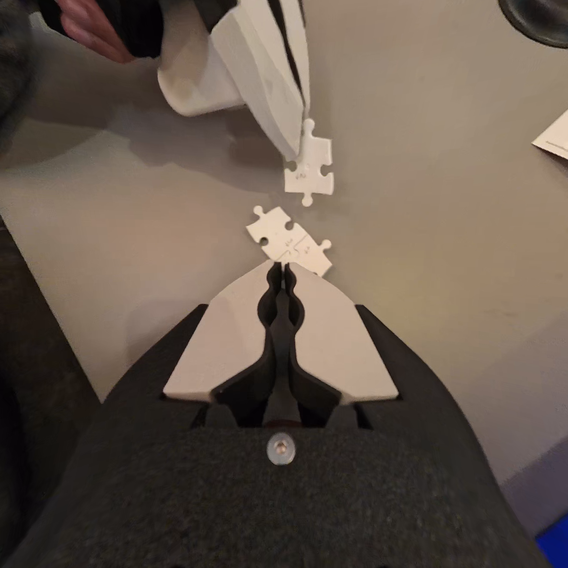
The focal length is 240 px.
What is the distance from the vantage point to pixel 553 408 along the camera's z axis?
0.441ft

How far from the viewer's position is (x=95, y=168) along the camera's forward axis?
16.1 centimetres

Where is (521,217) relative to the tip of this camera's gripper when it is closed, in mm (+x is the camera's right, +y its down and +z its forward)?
(149, -31, 6)

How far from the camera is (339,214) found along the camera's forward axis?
0.153 meters

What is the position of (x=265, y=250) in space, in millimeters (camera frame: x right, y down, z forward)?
(-11, -21, 148)

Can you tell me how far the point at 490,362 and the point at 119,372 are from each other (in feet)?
0.719

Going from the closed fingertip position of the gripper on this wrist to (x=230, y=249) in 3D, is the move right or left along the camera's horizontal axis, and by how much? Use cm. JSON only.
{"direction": "left", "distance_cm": 3.3}

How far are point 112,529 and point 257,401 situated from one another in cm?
4.1

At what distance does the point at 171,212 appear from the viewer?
0.156 meters

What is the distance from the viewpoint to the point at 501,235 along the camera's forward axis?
148mm

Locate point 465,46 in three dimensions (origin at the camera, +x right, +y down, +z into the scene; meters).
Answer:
(0.125, -0.164, 0.165)

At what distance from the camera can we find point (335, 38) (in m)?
0.169

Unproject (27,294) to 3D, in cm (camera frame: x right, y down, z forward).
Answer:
(-22.2, 0.9, 20.6)

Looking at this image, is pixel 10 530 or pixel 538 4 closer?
pixel 538 4

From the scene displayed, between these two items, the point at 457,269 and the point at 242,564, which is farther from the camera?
the point at 457,269

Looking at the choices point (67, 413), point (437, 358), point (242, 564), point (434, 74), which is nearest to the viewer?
point (242, 564)

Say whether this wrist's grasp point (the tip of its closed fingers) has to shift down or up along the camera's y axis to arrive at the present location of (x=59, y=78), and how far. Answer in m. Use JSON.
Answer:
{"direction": "up", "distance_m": 0.136}

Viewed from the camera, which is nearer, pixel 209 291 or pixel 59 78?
pixel 209 291

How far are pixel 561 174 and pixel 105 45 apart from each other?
279mm

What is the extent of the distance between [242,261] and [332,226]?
62 millimetres

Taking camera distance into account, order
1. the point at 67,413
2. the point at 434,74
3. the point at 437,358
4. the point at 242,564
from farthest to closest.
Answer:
the point at 67,413
the point at 434,74
the point at 437,358
the point at 242,564

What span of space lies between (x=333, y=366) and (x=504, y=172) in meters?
0.179

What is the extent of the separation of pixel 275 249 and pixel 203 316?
73 millimetres

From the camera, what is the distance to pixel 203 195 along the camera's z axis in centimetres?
15.7

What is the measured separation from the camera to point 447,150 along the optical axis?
15.6 cm

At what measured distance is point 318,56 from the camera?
16.7 centimetres

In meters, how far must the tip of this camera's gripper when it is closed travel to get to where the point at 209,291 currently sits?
0.049
